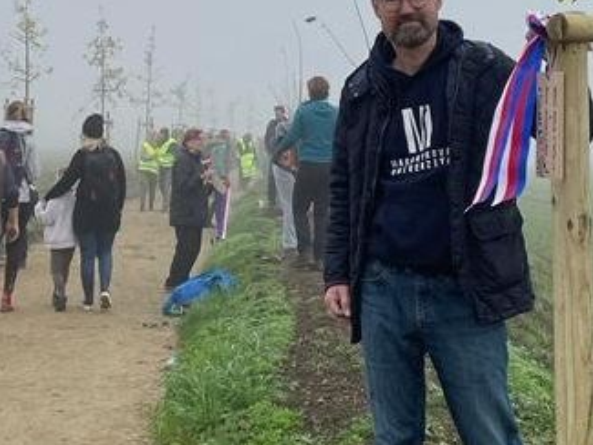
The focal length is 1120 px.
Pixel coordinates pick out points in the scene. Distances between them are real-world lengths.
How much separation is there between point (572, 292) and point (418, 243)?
86cm

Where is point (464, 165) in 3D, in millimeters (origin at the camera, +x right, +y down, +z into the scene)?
(529, -183, 3621)

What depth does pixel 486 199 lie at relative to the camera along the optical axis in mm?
3385

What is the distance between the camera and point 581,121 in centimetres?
291

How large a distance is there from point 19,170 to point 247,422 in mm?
6178

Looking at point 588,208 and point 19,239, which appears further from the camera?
point 19,239

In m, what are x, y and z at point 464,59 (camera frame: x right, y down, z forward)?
(0.54, -0.53, 3.68)

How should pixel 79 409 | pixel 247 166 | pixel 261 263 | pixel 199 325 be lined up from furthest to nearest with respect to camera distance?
pixel 247 166
pixel 261 263
pixel 199 325
pixel 79 409

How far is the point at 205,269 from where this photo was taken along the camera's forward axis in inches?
643

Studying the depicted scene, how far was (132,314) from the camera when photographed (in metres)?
12.3

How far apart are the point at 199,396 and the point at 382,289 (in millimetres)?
3848

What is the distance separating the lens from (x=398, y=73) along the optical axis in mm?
3850

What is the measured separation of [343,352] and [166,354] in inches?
80.2

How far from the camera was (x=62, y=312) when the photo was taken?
1220 cm

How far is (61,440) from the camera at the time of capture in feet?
23.9

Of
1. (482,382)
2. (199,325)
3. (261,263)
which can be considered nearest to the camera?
(482,382)

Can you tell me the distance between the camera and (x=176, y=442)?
22.9 ft

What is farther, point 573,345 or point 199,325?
point 199,325

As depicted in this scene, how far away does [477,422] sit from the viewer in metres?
3.72

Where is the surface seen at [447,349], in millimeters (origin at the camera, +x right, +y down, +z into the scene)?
(491, 414, 3743)

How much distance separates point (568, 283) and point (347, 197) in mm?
1292

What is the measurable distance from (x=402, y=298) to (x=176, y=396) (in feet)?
14.3

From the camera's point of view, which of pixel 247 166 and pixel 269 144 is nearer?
pixel 269 144
